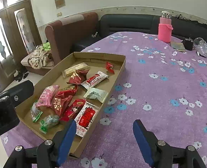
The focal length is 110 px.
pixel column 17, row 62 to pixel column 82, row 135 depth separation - 2.08 m.
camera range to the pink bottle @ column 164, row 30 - 0.48 m.
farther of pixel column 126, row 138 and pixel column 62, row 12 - Pixel column 62, row 12.
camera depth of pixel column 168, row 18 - 0.44 m.
